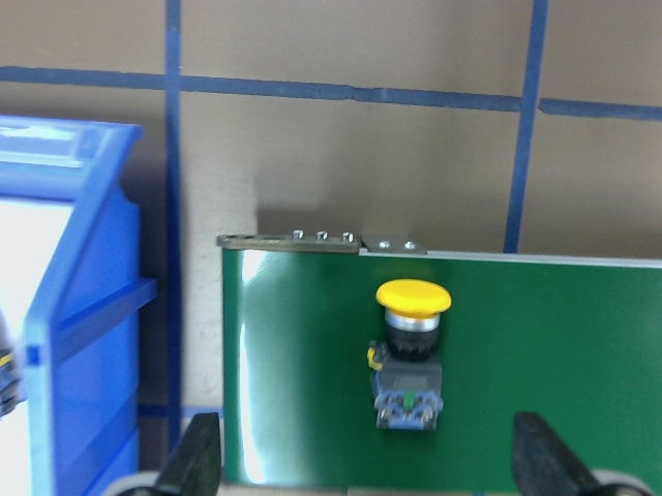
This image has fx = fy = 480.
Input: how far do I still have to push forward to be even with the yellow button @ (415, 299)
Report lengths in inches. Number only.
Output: 4.3
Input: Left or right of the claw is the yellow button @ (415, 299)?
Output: right
